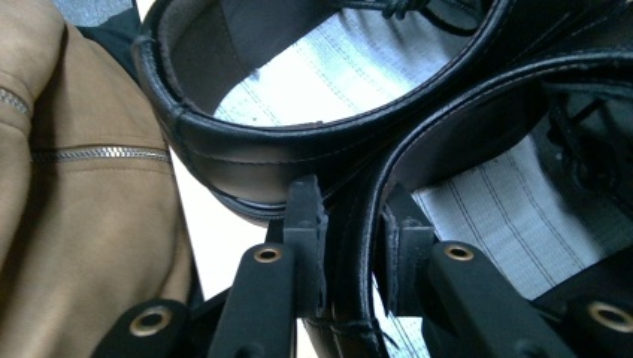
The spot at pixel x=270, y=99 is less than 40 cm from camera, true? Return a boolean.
true
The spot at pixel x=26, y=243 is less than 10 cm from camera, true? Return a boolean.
false
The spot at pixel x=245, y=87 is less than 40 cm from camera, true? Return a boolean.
true
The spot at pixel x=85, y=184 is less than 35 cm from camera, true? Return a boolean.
true
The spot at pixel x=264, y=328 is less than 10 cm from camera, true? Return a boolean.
true
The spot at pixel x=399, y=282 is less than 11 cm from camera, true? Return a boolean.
true
